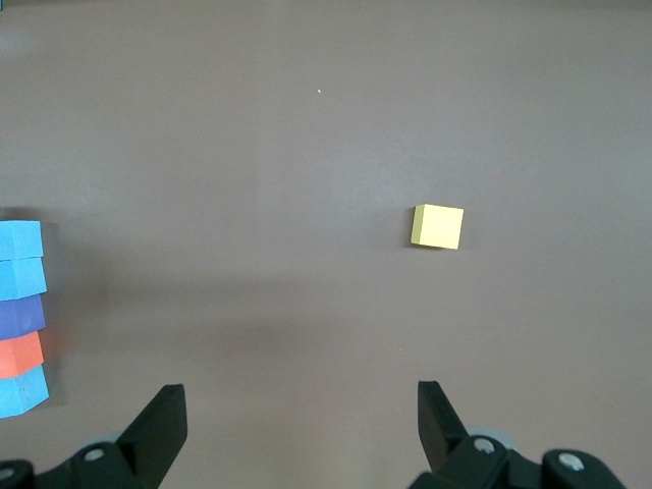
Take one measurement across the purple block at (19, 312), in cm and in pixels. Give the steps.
Physical size ≈ 5.5 cm
Edge pixels: (17, 300), (23, 334)
Size in pixels = √((23 - 17)² + (334 - 300)²) = 35 px
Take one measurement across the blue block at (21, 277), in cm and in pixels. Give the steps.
Physical size ≈ 5.6 cm
Edge pixels: (20, 260), (23, 296)
Size in pixels = √((23 - 20)² + (296 - 260)²) = 36 px
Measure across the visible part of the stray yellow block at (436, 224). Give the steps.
Physical size ≈ 6.0 cm
Edge pixels: (434, 245), (439, 206)
Size in pixels = √((439 - 434)² + (245 - 206)²) = 39 px
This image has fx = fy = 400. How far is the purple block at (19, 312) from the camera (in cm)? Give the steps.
Depth = focal length · physical size / size in pixels = 400 · 5.5 / 35 = 62.9 cm
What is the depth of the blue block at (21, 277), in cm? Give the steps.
Depth = focal length · physical size / size in pixels = 400 · 5.6 / 36 = 62.2 cm
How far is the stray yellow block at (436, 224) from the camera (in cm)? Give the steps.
Depth = focal length · physical size / size in pixels = 400 · 6.0 / 39 = 61.5 cm
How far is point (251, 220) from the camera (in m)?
0.651
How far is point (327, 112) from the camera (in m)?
0.640
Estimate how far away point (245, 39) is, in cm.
62.8
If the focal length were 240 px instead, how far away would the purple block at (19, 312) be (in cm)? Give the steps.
Depth = focal length · physical size / size in pixels = 240 · 5.5 / 35 = 37.7 cm
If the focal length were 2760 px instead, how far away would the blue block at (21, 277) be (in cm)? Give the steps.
Depth = focal length · physical size / size in pixels = 2760 · 5.6 / 36 = 429.3 cm
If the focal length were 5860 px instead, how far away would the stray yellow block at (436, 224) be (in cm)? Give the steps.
Depth = focal length · physical size / size in pixels = 5860 · 6.0 / 39 = 901.5 cm
